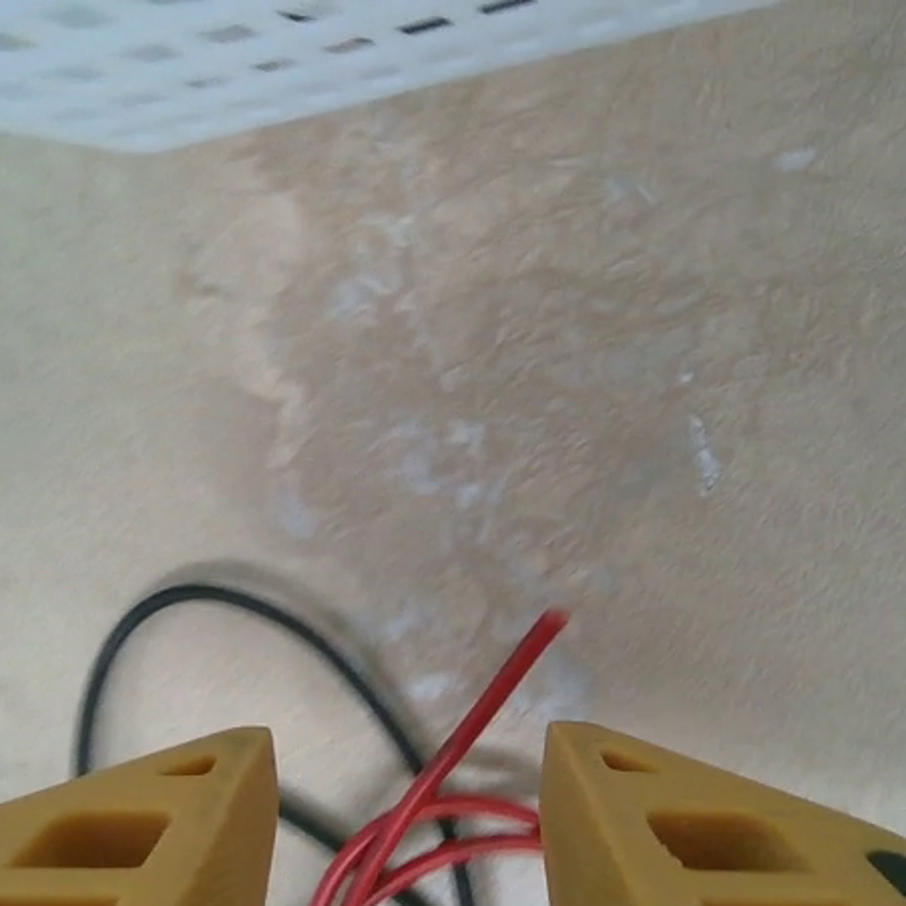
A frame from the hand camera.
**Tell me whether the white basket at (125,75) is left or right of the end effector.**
left

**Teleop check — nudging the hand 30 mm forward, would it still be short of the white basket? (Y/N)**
Y

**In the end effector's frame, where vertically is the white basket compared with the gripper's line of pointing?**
up by 73 mm

